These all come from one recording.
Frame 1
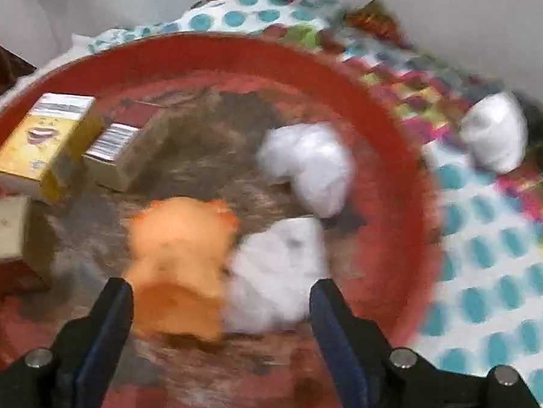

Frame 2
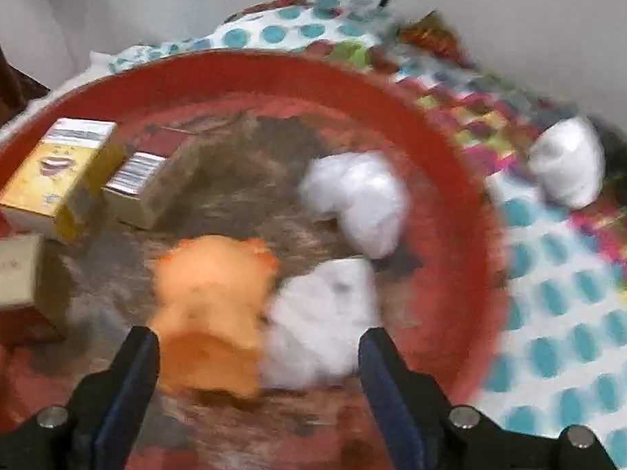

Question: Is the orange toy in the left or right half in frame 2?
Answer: left

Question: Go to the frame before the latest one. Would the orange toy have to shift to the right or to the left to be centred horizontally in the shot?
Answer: right

